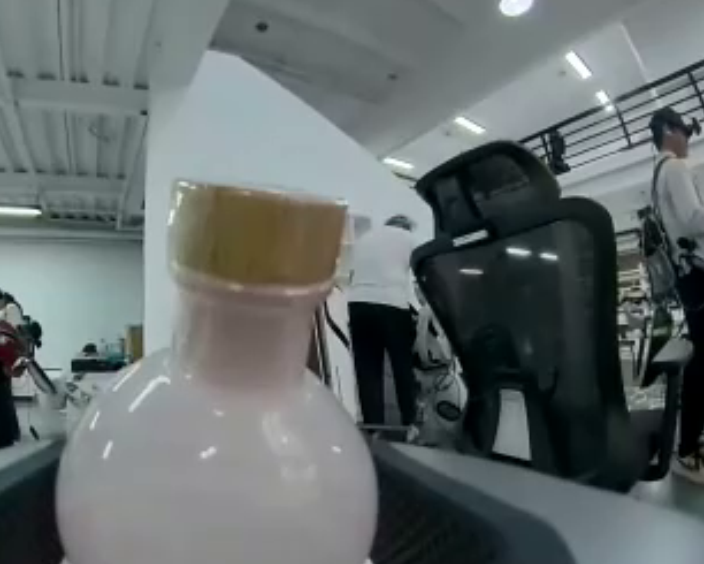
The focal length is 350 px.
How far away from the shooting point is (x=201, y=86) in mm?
2678

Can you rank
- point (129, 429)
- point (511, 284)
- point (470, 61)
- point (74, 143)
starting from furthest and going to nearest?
point (470, 61) → point (74, 143) → point (511, 284) → point (129, 429)

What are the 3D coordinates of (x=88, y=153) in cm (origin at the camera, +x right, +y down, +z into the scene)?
(-231.8, -123.2, 241.2)

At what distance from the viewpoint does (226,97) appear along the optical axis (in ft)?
9.370

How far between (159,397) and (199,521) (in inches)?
0.96

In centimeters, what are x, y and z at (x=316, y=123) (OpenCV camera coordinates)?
(-30.5, -171.4, 361.0)

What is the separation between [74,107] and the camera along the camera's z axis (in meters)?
1.635

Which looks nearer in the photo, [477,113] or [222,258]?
[222,258]

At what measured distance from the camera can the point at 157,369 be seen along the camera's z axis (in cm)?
6.3

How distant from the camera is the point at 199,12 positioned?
1.326 meters

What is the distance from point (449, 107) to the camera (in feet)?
20.463

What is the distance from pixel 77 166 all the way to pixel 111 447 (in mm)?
3785

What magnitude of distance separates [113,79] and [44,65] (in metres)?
0.485

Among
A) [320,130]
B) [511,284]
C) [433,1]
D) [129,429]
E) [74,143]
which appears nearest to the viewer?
[129,429]

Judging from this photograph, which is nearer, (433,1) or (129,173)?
(129,173)

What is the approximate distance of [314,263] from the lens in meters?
0.063

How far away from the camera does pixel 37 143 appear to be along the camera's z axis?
2.015 meters

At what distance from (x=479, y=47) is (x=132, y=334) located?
6.686 m

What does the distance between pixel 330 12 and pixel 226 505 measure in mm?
6289

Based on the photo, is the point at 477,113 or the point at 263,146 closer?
the point at 263,146

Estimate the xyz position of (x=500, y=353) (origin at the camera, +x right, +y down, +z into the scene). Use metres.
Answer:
(0.370, 0.171, 0.888)

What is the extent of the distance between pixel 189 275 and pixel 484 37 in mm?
7052

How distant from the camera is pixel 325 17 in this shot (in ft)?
15.725
